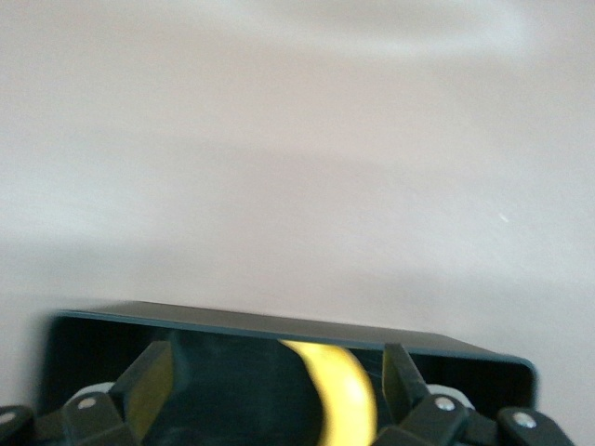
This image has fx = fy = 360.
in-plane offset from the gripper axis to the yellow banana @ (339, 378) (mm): right by 39, then down by 57
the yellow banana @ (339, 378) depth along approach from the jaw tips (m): 0.094
